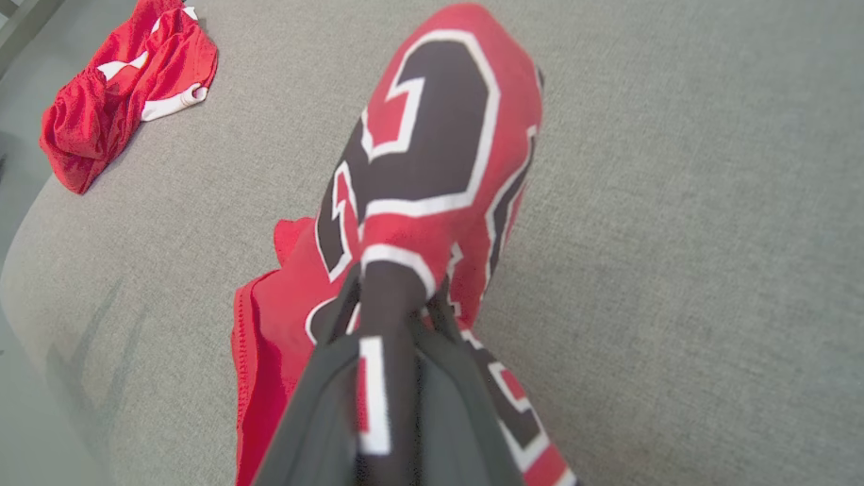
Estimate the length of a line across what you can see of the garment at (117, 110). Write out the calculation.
True span ~ 19.4 cm
Edges: (58, 178), (196, 21)
Span in pixels = sqrt((196 - 58)**2 + (178 - 21)**2) = 209 px
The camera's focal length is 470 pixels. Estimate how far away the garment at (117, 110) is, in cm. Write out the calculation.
Distance = focal length * true span / span in pixels = 470 * 19.4 / 209 = 43.6 cm
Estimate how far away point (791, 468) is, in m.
0.145
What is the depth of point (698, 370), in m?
0.168
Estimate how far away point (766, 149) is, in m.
0.198
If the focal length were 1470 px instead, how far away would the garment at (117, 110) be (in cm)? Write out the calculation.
Distance = focal length * true span / span in pixels = 1470 * 19.4 / 209 = 136.4 cm
